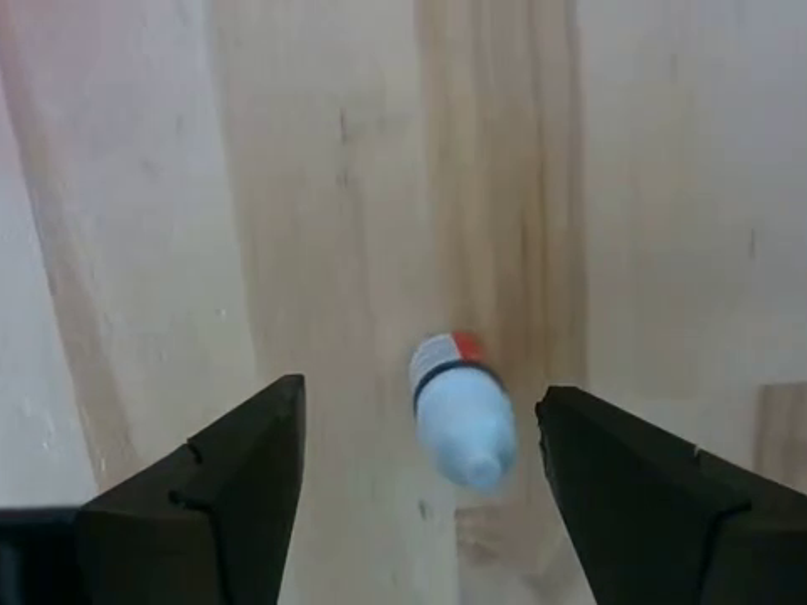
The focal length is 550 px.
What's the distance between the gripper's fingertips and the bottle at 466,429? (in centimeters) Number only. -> 1.6
